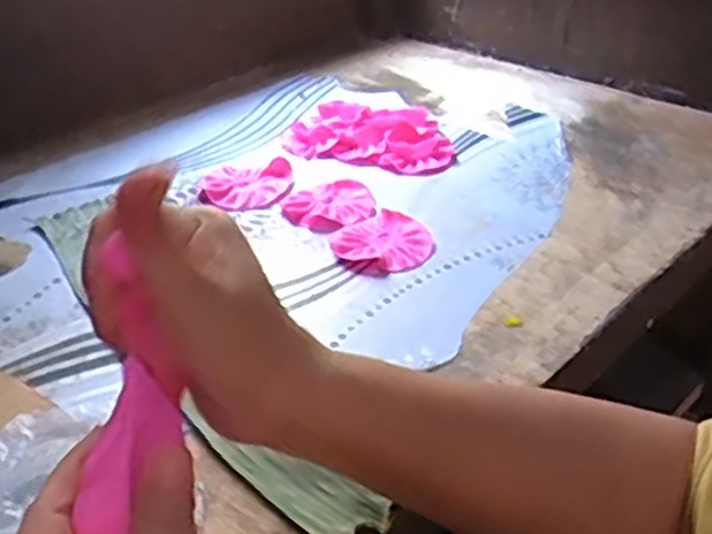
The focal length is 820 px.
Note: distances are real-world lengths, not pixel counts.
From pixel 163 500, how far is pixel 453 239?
15.10 inches

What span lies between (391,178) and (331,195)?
0.06m

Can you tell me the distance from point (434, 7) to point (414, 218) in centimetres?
43.3

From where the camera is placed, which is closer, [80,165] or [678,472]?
[678,472]

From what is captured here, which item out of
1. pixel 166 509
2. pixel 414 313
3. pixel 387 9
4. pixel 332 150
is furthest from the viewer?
pixel 387 9

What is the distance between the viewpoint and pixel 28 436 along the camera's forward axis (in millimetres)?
457

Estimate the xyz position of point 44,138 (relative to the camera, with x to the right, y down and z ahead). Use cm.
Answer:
(-30.3, -12.5, 80.0)

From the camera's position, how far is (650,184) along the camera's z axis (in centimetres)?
66.6

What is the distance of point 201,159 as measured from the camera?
77.5 centimetres

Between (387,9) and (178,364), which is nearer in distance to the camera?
(178,364)

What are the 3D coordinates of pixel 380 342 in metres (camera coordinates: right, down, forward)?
(0.016, 0.047, 0.510)

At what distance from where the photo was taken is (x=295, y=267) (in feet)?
1.93

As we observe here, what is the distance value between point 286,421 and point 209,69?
667mm

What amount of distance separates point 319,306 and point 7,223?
0.886 feet

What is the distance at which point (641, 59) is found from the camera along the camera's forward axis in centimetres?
81.4

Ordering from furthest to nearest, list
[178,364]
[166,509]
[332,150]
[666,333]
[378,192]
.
[666,333] > [332,150] > [378,192] > [178,364] > [166,509]

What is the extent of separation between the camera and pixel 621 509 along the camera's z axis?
12.56 inches

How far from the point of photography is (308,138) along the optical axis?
0.75 metres

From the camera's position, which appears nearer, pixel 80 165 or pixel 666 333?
pixel 80 165

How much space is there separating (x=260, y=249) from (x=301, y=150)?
0.555 feet

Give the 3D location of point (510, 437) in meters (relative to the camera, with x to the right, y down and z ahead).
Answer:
(0.061, 0.067, 0.321)

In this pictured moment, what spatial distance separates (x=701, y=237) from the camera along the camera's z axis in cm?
60.2

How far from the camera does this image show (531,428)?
1.070 ft
